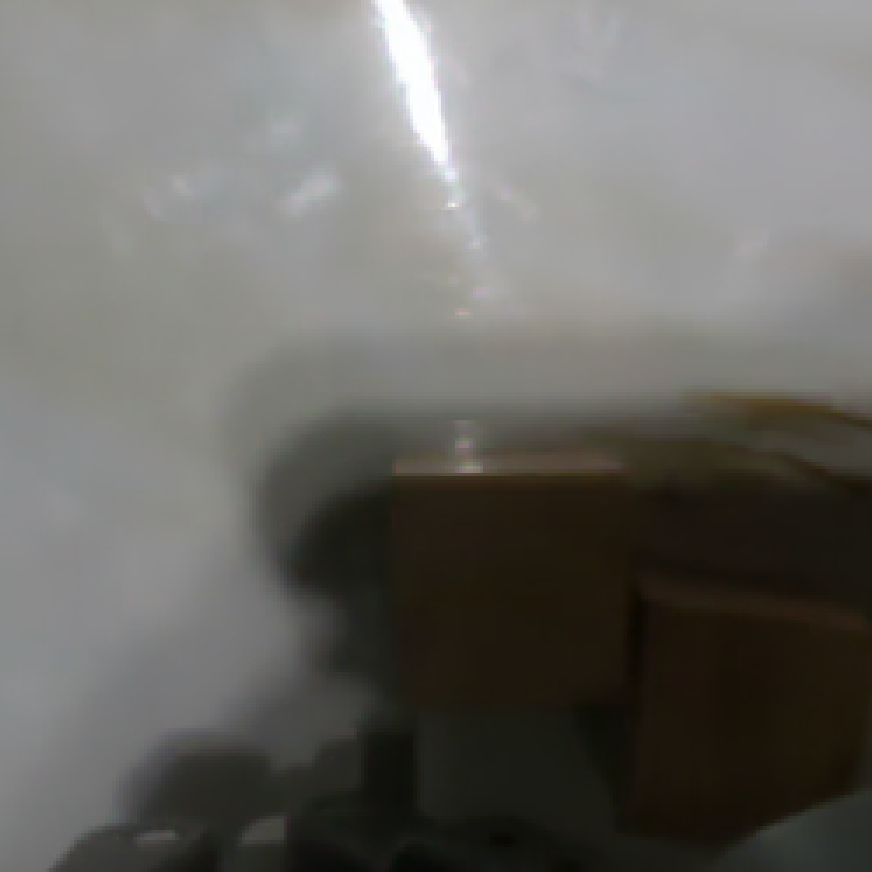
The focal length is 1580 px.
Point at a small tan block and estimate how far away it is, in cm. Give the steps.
Position in the image: (513, 523)
Edges: (513, 457), (513, 705)
Size in the image = 705 − 457 = 248 px
Physical size ≈ 3.1 cm
Distance = focal length × physical size ÷ size in the image = 1580 × 3.1 ÷ 248 = 19.8 cm
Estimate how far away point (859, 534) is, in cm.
22.6
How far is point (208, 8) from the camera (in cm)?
21.9
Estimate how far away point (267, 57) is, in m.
0.22
